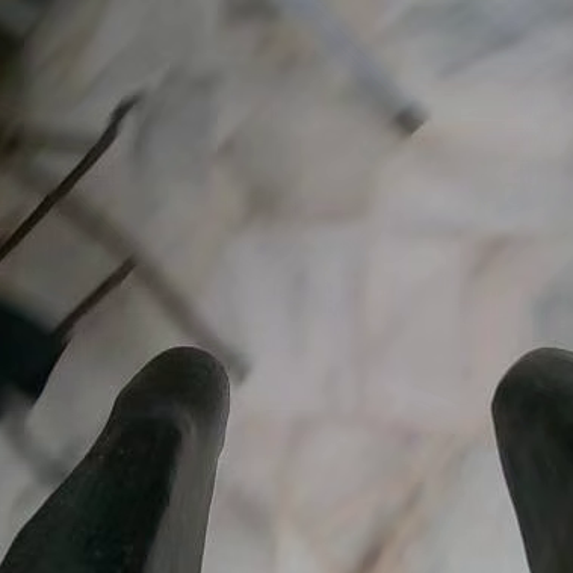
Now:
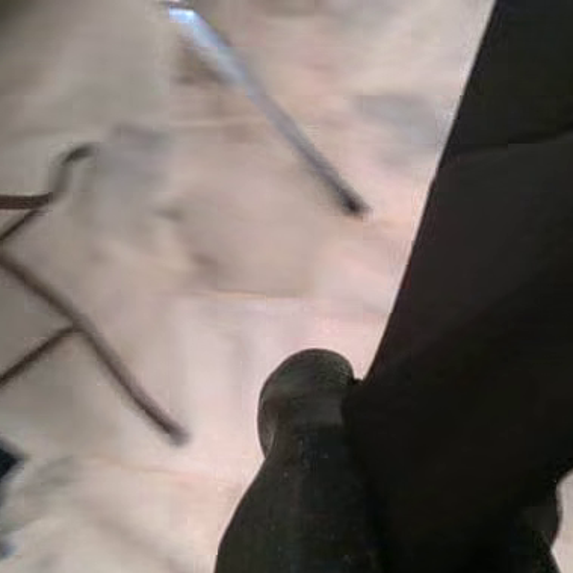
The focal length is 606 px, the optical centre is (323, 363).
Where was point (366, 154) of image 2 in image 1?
[421, 65]
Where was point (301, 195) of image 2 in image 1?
[355, 115]
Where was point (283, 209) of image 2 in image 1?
[337, 131]
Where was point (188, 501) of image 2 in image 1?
[250, 433]
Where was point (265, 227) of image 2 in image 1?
[319, 152]
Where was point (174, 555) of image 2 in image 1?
[238, 489]
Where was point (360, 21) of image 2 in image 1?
out of view
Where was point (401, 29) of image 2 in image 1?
out of view
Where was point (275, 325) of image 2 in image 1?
[333, 250]
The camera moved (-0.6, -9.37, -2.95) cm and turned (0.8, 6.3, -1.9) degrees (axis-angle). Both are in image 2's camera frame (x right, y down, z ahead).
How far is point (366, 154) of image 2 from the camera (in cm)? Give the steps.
Same point in image 1: (421, 65)
Lens distortion: small
With the camera's turn undone = (421, 65) rotated by (-0.8, -6.3, 1.9) degrees = (363, 81)
Disparity in y = 81 - 154 = -73 px
Pixels from centre = 81 - 363 = -282 px
Depth = (focal length * move down - pixels from centre * move ahead) / disparity = (606 * (-9.37) - (-282) * (-2.95)) / (-73) = (-5678.22 - 831.9) / (-73) = -6510.12 / (-73) = 89.2 cm
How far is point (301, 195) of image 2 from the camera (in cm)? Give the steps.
Same point in image 1: (355, 115)
Lens distortion: small
With the camera's turn undone = (355, 115) rotated by (-0.8, -6.3, 1.9) degrees = (296, 125)
Disparity in y = 125 - 195 = -70 px
Pixels from centre = 125 - 363 = -238 px
Depth = (focal length * move down - pixels from centre * move ahead) / disparity = (606 * (-9.37) - (-238) * (-2.95)) / (-70) = (-5678.22 - 702.1) / (-70) = -6380.32 / (-70) = 91.1 cm
